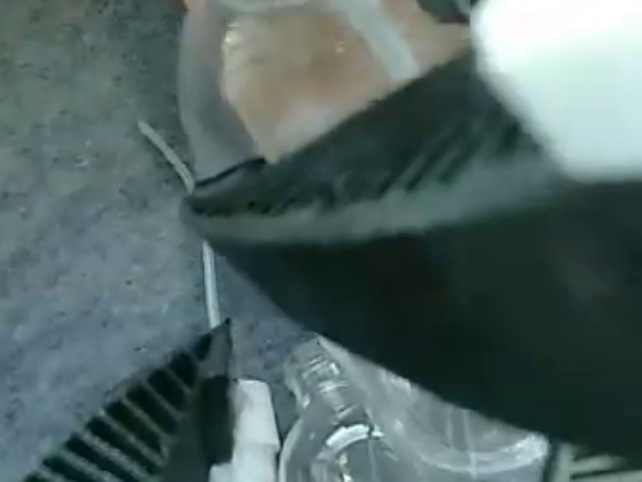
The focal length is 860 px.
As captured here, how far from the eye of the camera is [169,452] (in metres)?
0.103

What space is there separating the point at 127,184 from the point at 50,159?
3.0 centimetres

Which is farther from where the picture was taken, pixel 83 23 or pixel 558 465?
pixel 83 23

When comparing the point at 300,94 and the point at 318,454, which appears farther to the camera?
the point at 318,454

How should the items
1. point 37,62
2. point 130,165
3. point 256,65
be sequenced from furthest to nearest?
point 37,62
point 130,165
point 256,65

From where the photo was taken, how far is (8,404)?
0.786ft

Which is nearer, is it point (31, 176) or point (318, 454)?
point (318, 454)

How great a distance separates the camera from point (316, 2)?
0.082 metres

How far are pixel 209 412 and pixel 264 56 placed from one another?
0.184ft

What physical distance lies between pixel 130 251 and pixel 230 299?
0.120 feet

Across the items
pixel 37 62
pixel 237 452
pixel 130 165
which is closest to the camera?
pixel 237 452

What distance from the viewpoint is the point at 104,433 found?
0.102 m

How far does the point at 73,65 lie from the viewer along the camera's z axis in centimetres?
30.2

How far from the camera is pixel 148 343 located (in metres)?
0.245

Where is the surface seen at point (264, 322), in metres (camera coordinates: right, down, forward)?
(-0.016, 0.023, 0.243)

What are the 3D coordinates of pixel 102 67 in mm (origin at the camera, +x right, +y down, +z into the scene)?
(-77, -61, 300)

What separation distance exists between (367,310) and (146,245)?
20.5 cm

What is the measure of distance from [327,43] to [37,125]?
229mm

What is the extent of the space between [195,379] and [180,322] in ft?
0.433

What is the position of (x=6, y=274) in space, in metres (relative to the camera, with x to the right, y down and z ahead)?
(-0.097, 0.010, 0.261)

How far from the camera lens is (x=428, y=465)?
8.66 inches

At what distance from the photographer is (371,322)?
0.065 m

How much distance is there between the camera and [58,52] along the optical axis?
306mm
